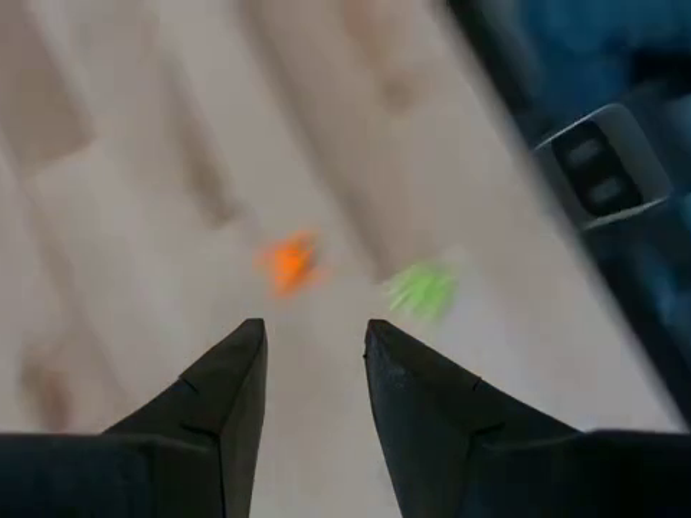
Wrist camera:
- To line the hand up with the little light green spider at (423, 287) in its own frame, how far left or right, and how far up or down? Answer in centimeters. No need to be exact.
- 6 cm to the right, 3 cm down.
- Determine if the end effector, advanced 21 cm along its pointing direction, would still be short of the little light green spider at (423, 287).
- No.
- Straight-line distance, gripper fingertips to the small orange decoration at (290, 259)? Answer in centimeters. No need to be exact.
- About 11 cm.
